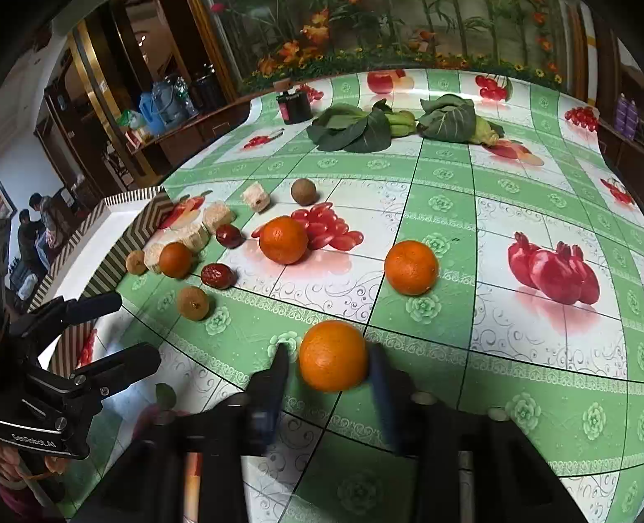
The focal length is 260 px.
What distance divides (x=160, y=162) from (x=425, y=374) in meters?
2.292

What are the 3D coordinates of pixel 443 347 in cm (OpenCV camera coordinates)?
(6.4, 4.4, 11.8)

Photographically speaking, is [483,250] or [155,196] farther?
[155,196]

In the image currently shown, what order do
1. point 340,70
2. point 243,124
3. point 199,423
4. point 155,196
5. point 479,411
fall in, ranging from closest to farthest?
point 199,423 → point 479,411 → point 155,196 → point 243,124 → point 340,70

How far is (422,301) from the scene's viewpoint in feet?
0.455

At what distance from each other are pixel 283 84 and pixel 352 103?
140mm

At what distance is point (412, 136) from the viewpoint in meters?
0.293

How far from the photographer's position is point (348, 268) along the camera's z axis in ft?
0.547

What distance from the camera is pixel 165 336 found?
0.163 metres

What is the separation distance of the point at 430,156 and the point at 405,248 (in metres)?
0.173

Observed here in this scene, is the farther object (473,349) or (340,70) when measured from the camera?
(340,70)

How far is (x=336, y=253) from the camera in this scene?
0.178 metres

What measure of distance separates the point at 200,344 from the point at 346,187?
0.595 feet

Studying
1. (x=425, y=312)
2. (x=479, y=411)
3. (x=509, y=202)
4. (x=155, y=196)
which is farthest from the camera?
(x=155, y=196)

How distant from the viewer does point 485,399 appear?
9.3cm

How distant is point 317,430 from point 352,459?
0.022 meters

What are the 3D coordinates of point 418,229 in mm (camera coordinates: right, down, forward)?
(70, -25, 176)

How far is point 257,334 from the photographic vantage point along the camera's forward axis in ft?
0.488

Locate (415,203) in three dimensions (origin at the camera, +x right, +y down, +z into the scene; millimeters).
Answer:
(76, -49, 196)

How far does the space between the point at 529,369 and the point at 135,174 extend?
262.6 cm

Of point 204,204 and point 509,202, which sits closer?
point 509,202

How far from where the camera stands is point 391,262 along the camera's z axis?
0.136 m

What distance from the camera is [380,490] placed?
76 mm
